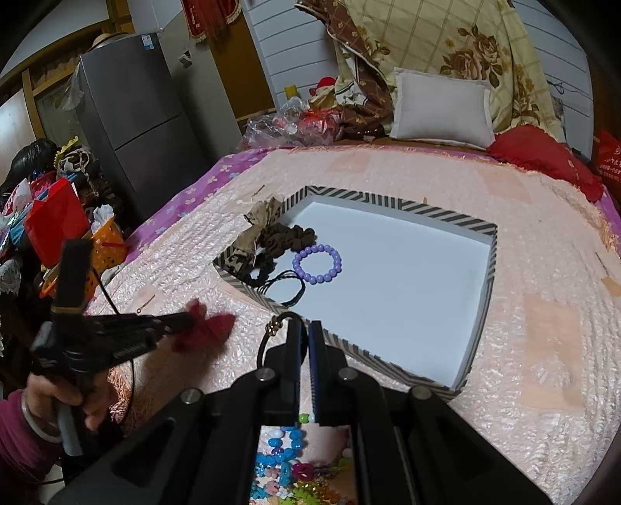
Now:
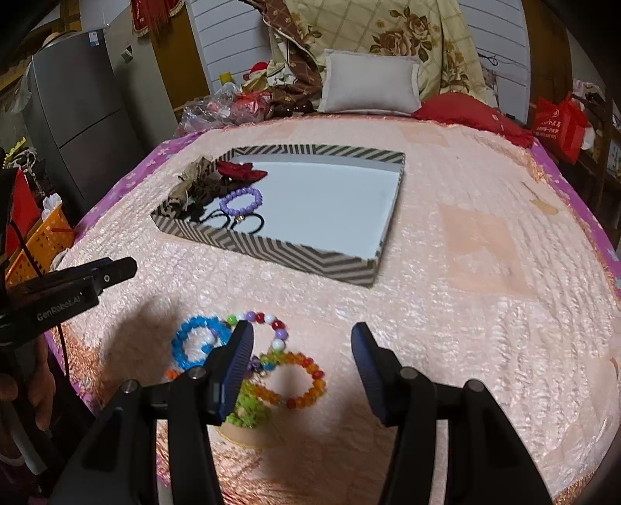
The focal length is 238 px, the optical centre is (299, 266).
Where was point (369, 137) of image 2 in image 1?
[450, 182]
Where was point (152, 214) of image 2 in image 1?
[215, 262]
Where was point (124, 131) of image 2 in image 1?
[184, 137]
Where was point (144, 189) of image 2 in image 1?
[205, 213]
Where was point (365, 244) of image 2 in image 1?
[450, 347]
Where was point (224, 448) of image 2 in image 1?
out of view
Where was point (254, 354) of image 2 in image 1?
[322, 457]
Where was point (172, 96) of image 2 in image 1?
[235, 104]
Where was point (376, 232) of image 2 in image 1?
[462, 332]
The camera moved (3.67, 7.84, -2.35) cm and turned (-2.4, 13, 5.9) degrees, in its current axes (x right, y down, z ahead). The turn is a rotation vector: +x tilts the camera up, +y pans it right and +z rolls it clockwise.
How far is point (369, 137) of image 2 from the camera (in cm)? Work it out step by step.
Same point in image 1: (450, 182)
Lens distortion: too large to triangulate
Depth by eye ≈ 45.3 cm
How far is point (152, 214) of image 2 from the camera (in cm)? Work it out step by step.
Same point in image 1: (215, 262)
Lens distortion: too large to triangulate
Depth by eye ≈ 31.3 cm
